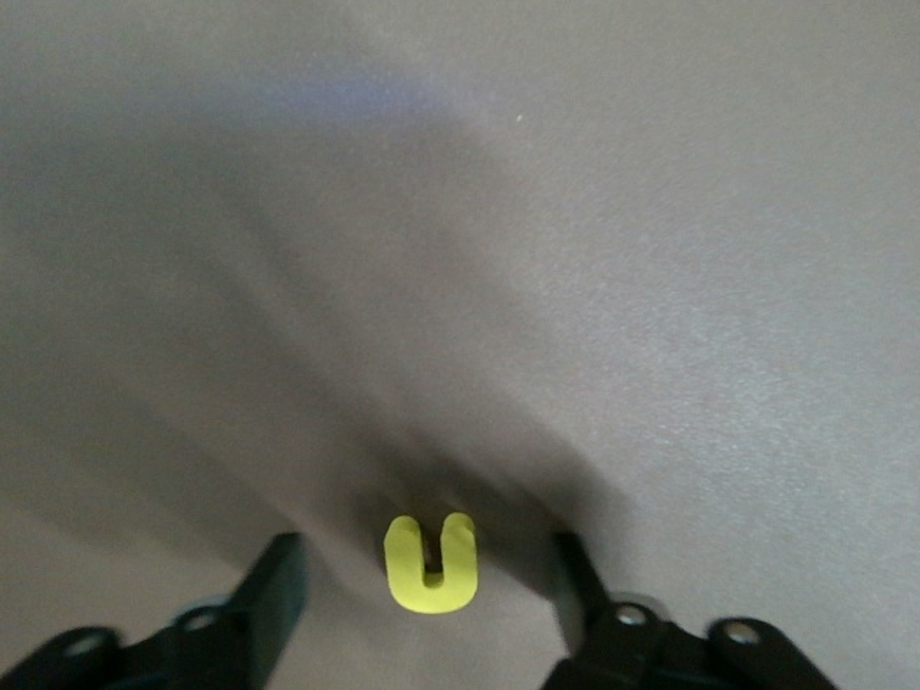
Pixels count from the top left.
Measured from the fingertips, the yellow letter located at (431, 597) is 0.020 metres away.
